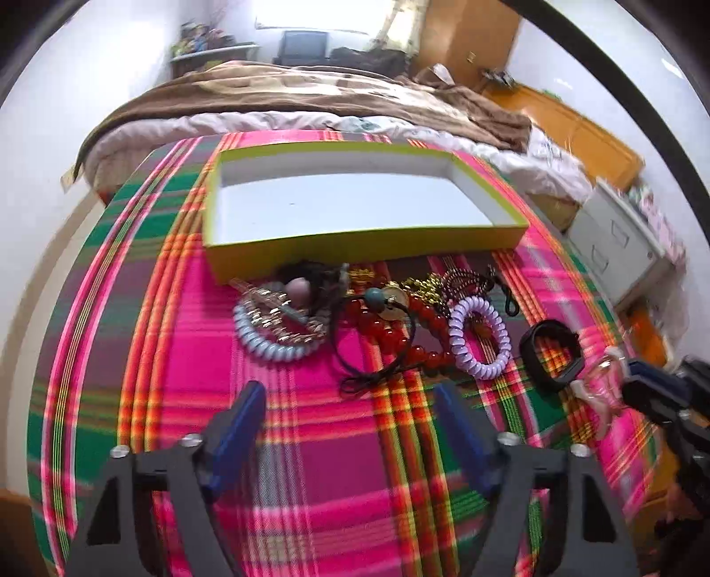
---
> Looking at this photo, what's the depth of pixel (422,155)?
28.6 cm
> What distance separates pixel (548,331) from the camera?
17.9 cm
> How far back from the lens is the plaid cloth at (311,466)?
11.2 cm
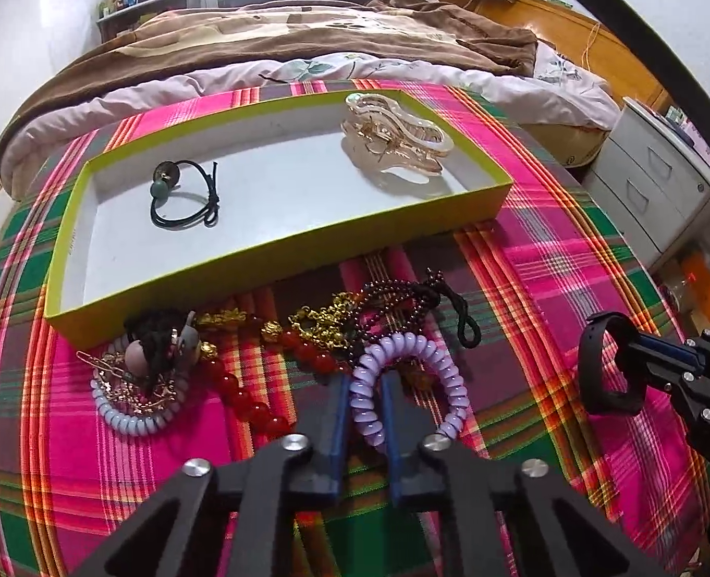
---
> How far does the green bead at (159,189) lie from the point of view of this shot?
18.3 cm
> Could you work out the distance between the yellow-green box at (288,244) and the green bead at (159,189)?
12.3 cm
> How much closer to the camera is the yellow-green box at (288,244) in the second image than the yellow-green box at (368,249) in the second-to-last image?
3.9 cm
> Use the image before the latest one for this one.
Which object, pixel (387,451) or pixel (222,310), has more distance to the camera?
pixel (222,310)
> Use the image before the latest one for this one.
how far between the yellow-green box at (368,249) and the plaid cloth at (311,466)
13.5 cm
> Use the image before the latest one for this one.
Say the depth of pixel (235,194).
21.8 cm
